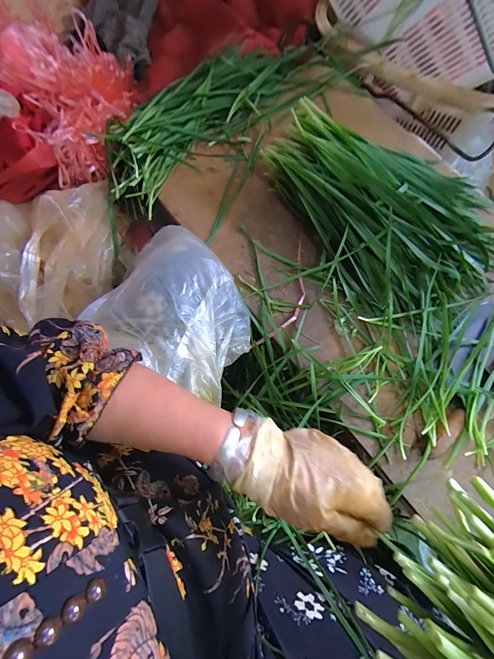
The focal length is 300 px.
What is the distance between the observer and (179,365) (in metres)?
0.361

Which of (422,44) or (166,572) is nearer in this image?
(166,572)

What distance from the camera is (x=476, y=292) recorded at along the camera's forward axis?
496 mm

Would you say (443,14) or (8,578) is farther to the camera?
(443,14)

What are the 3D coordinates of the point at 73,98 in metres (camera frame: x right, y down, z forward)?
(-0.360, -0.468, 0.637)

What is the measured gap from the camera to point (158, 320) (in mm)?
374

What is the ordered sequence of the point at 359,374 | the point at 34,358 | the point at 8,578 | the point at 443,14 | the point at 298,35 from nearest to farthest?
the point at 8,578
the point at 34,358
the point at 359,374
the point at 443,14
the point at 298,35

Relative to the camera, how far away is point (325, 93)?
61.5 cm

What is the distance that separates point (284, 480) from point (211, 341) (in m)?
0.216

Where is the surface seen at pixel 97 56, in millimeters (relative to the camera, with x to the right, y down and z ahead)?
(-288, -517, 603)

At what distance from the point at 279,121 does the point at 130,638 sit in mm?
709

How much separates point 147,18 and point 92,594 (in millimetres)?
888

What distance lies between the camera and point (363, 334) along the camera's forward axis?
478 millimetres

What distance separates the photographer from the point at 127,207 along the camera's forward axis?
613 mm

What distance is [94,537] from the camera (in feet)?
0.513

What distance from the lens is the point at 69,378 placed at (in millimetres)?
215

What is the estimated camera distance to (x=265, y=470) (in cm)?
20.9

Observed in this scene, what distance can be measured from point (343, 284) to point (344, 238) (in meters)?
0.069

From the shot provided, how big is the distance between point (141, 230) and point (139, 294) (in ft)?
0.961

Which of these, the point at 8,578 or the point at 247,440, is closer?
the point at 8,578

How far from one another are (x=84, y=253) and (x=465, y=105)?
770 millimetres

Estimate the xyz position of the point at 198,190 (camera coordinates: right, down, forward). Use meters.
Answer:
(-0.090, -0.249, 0.561)

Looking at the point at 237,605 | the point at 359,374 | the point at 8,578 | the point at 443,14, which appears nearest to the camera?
the point at 8,578
